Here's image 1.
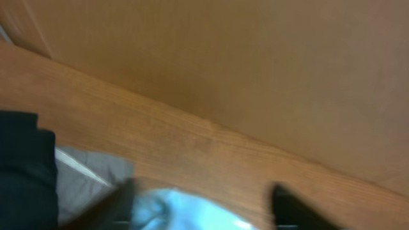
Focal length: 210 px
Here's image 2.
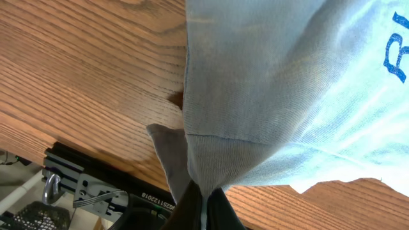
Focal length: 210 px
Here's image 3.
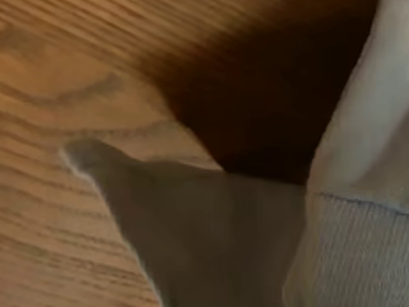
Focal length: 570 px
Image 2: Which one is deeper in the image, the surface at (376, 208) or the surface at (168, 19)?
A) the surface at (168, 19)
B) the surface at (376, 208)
B
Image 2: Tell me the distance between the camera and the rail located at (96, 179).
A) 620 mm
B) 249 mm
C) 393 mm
B
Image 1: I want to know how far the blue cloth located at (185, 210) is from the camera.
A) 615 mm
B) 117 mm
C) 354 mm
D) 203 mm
C
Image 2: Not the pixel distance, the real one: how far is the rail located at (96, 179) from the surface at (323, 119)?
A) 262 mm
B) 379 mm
A
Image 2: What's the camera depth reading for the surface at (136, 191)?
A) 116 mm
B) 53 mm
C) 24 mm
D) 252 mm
D
